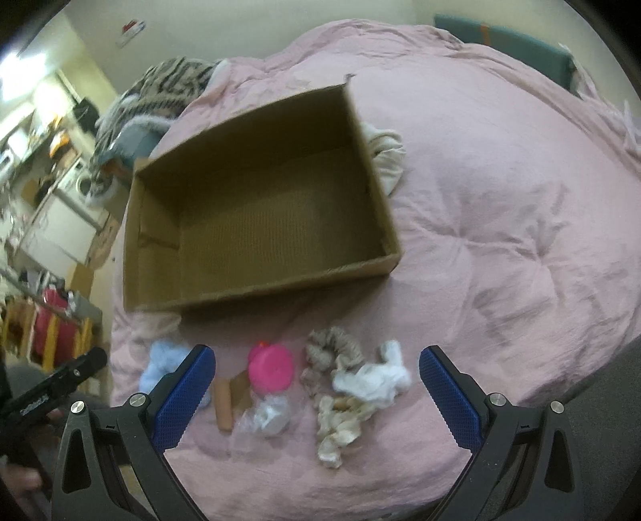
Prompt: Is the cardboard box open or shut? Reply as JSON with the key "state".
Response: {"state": "open"}

Prompt: Which has the larger distance to the camera, the spot at pixel column 405, row 326 or the spot at pixel column 260, row 430? Tell me briefly.
Response: The spot at pixel column 405, row 326, by depth.

Prompt: I'd like the distance from the camera to the pink quilt seen at column 501, row 224. No need to be exact. Answer in a sentence.
Response: It's 23 centimeters away.

Prompt: I want to know how far the spot at pixel column 413, row 279 is from the pink quilt seen at column 501, row 224. No need to be exact. Tell me briefly.
Response: Around 14 centimeters, point to point.

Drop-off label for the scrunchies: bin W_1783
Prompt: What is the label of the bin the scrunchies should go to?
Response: The scrunchies should go to bin W_1783.

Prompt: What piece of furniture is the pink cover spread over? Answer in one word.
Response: Bed

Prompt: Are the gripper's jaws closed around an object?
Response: No, they're empty.

Prompt: Figure out whether the spot at pixel column 413, row 279 or the spot at pixel column 264, row 256 is nearer the camera. Tell me briefly.
Response: Should be the spot at pixel column 413, row 279.

